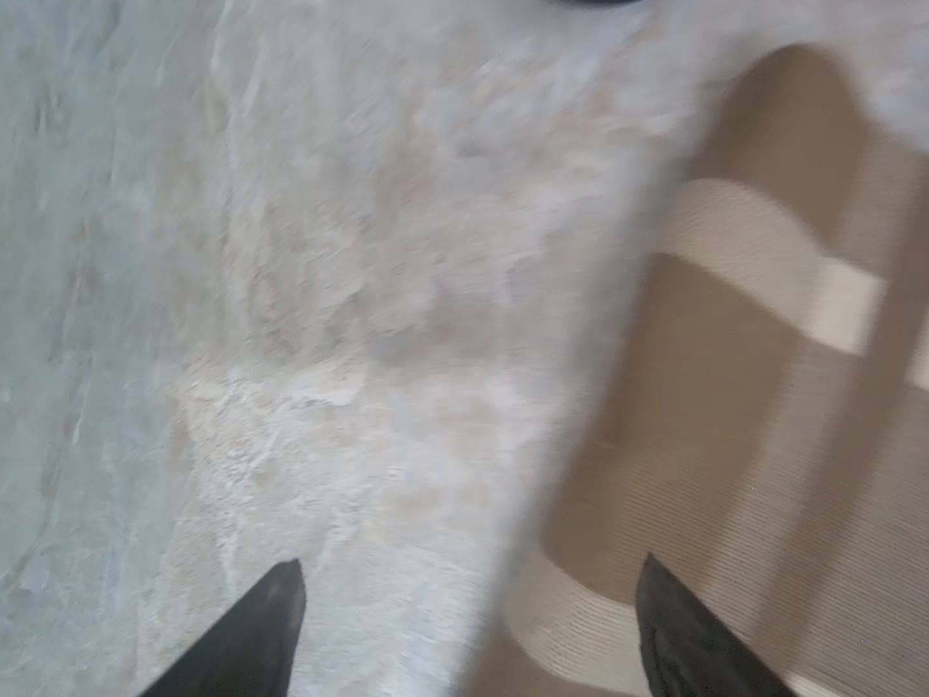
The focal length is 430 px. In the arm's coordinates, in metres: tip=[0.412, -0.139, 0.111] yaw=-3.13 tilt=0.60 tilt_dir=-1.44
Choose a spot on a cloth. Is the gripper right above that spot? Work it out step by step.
Cloth: pixel (876, 459)
Where the gripper would land: (495, 474)
Error right in the image ≈ 0.158 m
Error up in the image ≈ 0.007 m
Image right, in the arm's axes = (cos(yaw), sin(yaw)) = (cos(-3.13), sin(-3.13)) = (-1.000, -0.012)
Image up, in the arm's axes = (-sin(yaw), cos(yaw)) = (0.012, -1.000)
Move = error right · image right + error up · image up = 0.158 · (-1.000, -0.012) + 0.007 · (0.012, -1.000) = (-0.158, -0.009) m
New position = tip + move = (0.412, -0.139) + (-0.158, -0.009) = (0.254, -0.148) m
Distance to move = √((-0.158)² + (-0.009)²) = 0.158 m
Lined up (within 0.02 m)? 0.158 ≥ 0.02, so no
